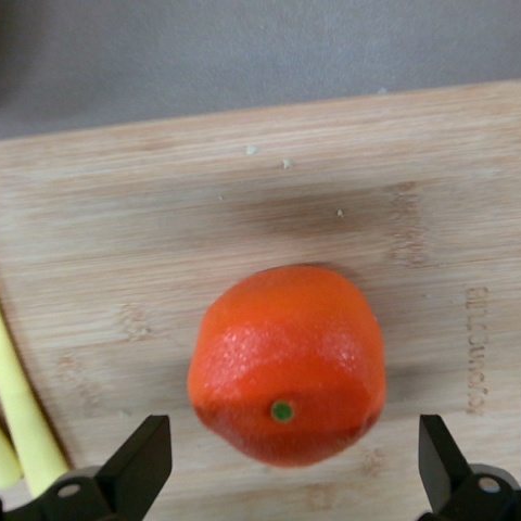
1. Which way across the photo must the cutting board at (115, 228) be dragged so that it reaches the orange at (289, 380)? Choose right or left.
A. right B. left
A
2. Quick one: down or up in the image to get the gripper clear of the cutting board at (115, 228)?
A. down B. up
A
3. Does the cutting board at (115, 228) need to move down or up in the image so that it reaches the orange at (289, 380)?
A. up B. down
B
